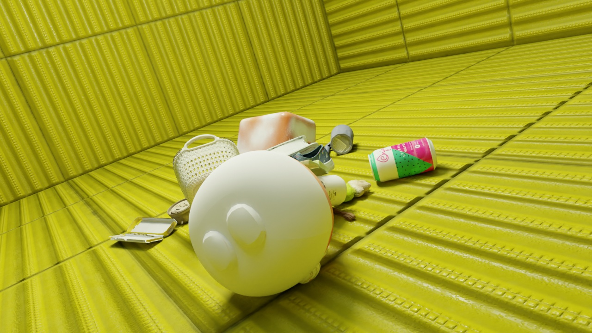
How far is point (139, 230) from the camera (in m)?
1.260
